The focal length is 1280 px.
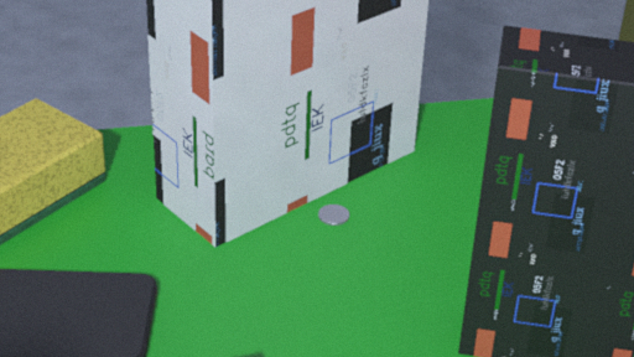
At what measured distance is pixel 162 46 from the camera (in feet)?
2.270

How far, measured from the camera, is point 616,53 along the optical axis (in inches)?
22.67

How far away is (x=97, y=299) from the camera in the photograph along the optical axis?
682 mm

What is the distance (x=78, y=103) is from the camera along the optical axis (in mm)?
2332

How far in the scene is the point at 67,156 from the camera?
741 millimetres

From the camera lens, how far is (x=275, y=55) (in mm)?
686

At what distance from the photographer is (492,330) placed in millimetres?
653

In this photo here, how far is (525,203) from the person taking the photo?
1.979 feet
